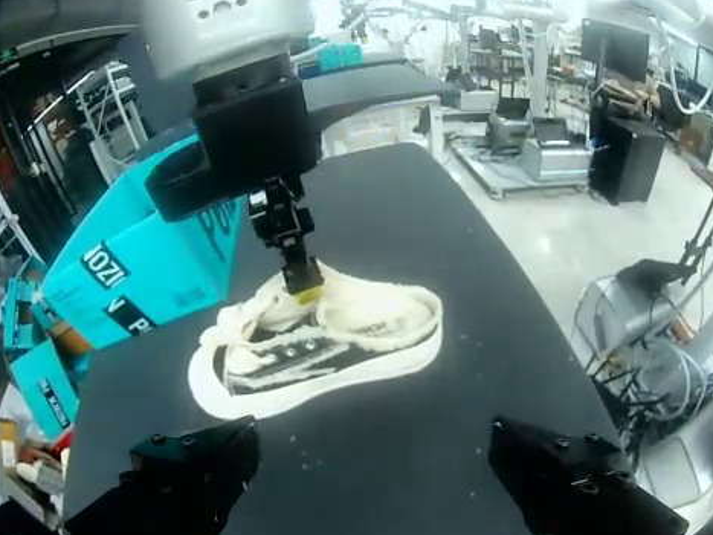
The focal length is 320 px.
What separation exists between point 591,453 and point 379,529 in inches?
8.40

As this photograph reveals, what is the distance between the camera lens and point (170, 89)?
1275mm

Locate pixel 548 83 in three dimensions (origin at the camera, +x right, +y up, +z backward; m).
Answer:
(1.225, 1.274, -1.603)

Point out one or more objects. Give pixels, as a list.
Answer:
- shoe (319,346)

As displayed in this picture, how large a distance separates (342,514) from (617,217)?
2.14 metres

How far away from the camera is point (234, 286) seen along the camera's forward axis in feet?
1.44

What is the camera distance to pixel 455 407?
10.16 inches

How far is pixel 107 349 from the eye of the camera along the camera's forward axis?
1.308 feet

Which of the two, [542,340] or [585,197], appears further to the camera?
[585,197]

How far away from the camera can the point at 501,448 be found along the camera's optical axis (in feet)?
0.27

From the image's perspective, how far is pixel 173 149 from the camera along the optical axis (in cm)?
60.3

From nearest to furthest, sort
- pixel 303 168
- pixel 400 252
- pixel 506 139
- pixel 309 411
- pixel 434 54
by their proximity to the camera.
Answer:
pixel 303 168 < pixel 309 411 < pixel 400 252 < pixel 506 139 < pixel 434 54

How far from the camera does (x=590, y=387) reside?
9.29 inches

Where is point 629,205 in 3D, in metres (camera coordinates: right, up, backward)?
(1.817, 0.498, -1.574)

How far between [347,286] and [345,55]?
106.98 inches

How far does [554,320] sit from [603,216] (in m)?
1.81

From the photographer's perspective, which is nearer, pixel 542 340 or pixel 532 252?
pixel 542 340

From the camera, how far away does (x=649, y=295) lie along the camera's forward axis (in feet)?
2.38
